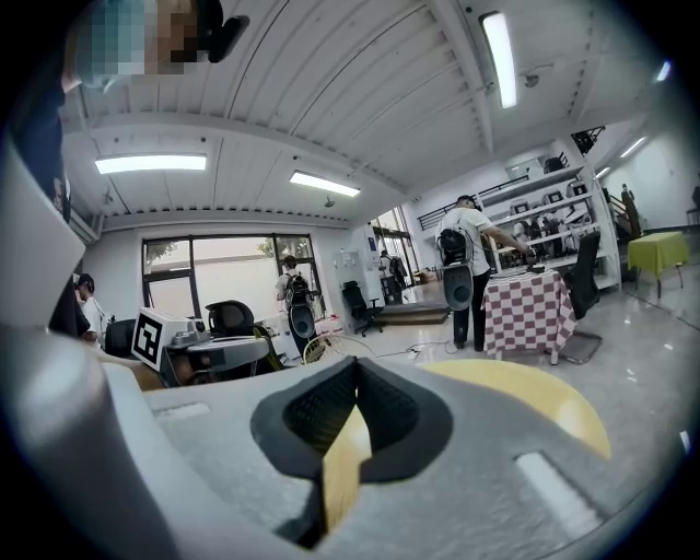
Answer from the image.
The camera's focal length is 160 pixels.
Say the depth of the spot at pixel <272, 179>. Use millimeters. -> 2346 mm
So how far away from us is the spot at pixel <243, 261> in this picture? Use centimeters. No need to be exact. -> 314 cm
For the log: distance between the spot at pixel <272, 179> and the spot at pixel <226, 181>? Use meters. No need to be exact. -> 0.74 m
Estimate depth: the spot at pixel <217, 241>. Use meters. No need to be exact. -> 2.83 m
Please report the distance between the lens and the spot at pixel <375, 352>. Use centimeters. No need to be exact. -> 236 cm
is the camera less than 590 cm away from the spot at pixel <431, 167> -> yes
